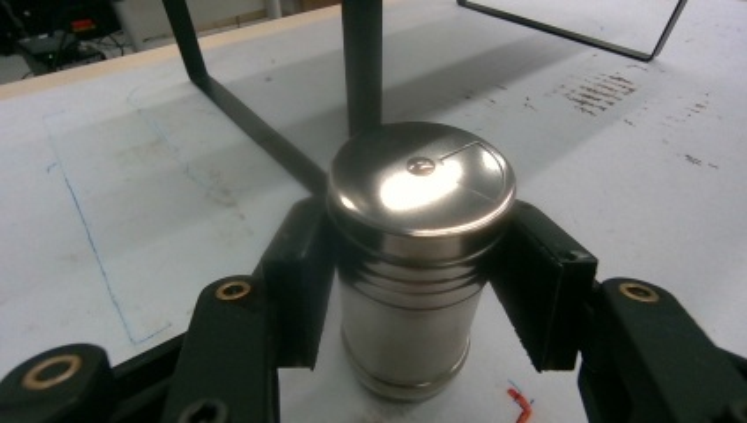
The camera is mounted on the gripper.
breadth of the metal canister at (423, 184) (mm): 30
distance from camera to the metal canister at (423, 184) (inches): 3
